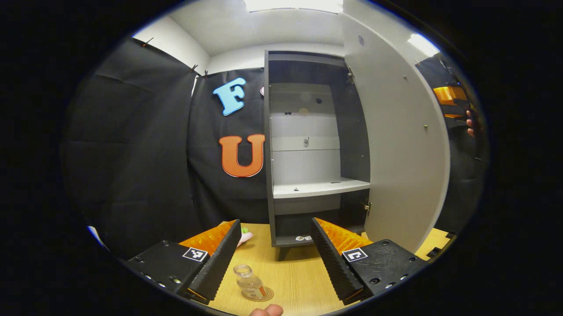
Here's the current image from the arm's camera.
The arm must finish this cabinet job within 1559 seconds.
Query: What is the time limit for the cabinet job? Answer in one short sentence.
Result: The time limit is 1559 seconds.
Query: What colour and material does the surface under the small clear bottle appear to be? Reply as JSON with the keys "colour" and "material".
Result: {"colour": "light yellow-brown", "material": "wood"}
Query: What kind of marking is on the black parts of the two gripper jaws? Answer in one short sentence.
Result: Each has a square black-and-white marker on it.
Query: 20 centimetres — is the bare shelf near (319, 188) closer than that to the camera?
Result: No.
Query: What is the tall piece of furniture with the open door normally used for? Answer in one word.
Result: Storage
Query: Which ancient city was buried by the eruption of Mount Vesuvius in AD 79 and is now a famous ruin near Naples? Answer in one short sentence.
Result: The city was Pompeii.
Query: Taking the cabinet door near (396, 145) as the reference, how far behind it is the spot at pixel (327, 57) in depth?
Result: 12.0 centimetres.
